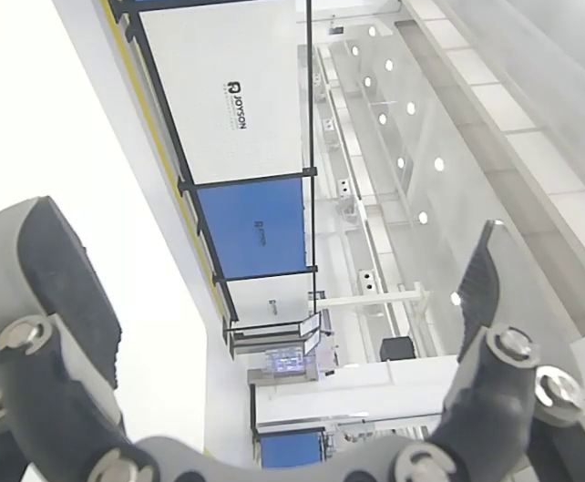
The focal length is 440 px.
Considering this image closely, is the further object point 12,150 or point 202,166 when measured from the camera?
point 202,166

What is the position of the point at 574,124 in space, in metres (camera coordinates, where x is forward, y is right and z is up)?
(3.550, 2.363, 0.986)

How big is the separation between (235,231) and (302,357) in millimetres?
1700

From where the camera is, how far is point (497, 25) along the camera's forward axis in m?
4.207

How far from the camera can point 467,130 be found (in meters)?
4.608

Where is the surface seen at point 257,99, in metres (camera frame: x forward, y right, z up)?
(2.094, -0.180, 0.725)

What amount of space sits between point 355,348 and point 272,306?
6.039 ft

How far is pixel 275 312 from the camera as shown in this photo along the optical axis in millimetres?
3785

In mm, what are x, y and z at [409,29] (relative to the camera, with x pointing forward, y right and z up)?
(5450, 1571, 2829)

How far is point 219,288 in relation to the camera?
342.0 centimetres

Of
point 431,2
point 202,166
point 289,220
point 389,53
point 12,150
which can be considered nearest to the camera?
point 12,150

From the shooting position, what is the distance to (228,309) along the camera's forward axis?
3670mm

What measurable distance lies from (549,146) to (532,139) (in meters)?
0.141

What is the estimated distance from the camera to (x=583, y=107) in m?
3.454

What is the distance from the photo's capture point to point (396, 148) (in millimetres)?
6351

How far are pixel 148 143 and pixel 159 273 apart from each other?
187.8 centimetres

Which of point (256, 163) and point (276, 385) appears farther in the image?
point (276, 385)

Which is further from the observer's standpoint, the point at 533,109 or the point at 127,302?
the point at 533,109

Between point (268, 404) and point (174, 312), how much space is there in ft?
11.510

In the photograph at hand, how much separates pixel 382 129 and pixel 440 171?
5.419 feet

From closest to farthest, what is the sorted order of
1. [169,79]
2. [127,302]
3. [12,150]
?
[12,150]
[127,302]
[169,79]

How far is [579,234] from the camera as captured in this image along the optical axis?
3.254m

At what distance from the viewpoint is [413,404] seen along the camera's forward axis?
4.027 metres
